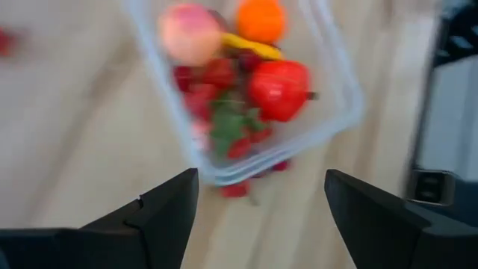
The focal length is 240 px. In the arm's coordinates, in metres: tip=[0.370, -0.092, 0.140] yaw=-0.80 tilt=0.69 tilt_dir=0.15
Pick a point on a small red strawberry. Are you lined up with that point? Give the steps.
Small red strawberry: pixel (183, 71)
Going straight down, the gripper lands at: (215, 181)
Offset right in the picture: about -0.018 m
Offset up in the picture: about 0.097 m
Picture right, in the arm's axes = (cos(yaw), sin(yaw)) = (cos(-0.80), sin(-0.80)) = (0.697, -0.717)
Picture up, in the arm's axes = (-sin(yaw), cos(yaw)) = (0.717, 0.697)
Move = offset right * picture right + offset up * picture up = -0.018 * (0.697, -0.717) + 0.097 * (0.717, 0.697) = (0.057, 0.081) m
Target = tip + move = (0.370, -0.092) + (0.057, 0.081) = (0.427, -0.011) m
Length of the move = sqrt(0.057^2 + 0.081^2) = 0.099 m
Lined up (within 0.02 m)? 0.099 >= 0.02, so no
